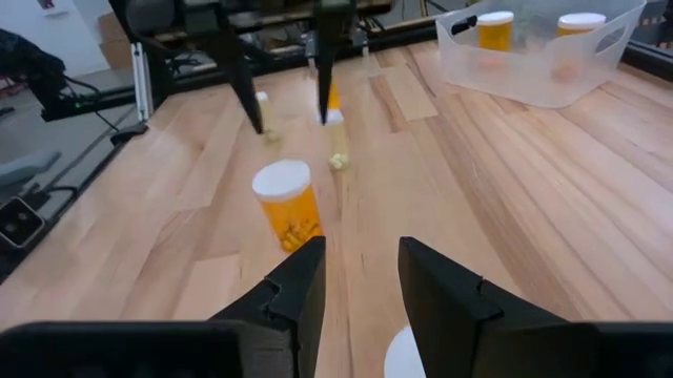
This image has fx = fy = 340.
Seen from the camera, the spot at pixel (x=115, y=111) lies at a depth of sixty-nine centimetres.
From the camera's viewpoint, the farther of the spot at pixel (x=268, y=127) and the spot at pixel (x=368, y=281) is the spot at pixel (x=268, y=127).
The distance from the camera to the spot at pixel (x=471, y=42) is fifty-two centimetres.
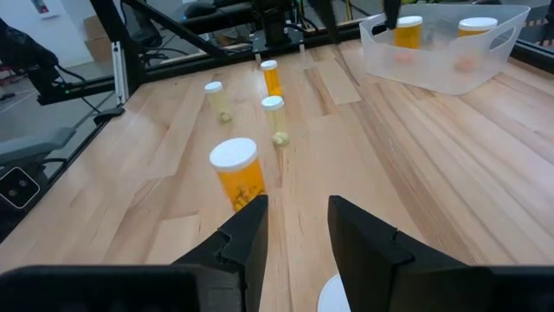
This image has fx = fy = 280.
Seen from the camera, the spot at pixel (x=228, y=61) lies at a depth of sixty-nine centimetres.
From the camera's viewpoint, the farther of the spot at pixel (x=444, y=21) and the spot at pixel (x=312, y=207) is the spot at pixel (x=444, y=21).
The distance from the camera to the spot at pixel (x=240, y=98) is fifty-two centimetres.
